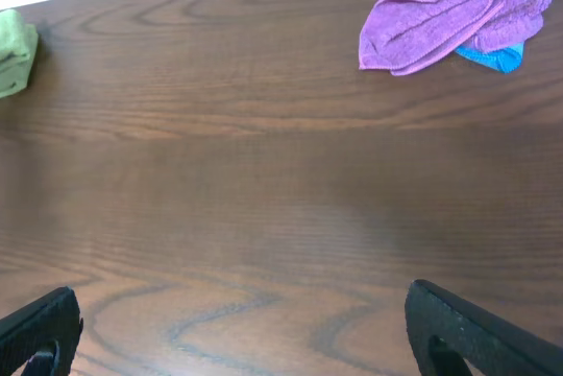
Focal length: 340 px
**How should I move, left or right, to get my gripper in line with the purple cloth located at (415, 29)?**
right

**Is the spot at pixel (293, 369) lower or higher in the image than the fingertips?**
lower

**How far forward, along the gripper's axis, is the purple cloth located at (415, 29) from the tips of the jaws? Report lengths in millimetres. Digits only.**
326

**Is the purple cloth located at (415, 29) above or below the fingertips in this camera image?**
above

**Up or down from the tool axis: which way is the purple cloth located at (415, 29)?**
up

